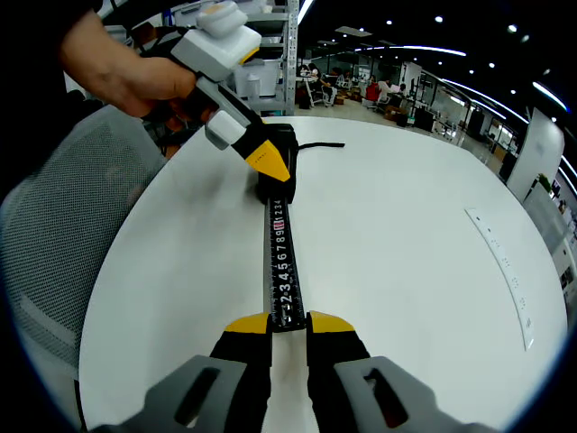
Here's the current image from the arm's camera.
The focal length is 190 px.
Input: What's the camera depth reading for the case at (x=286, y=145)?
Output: approximately 19.7 centimeters
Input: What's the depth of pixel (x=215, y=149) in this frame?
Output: approximately 35.5 centimeters
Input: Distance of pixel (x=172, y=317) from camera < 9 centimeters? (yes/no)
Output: no
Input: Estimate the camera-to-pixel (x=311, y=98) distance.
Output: approximately 337.9 centimeters
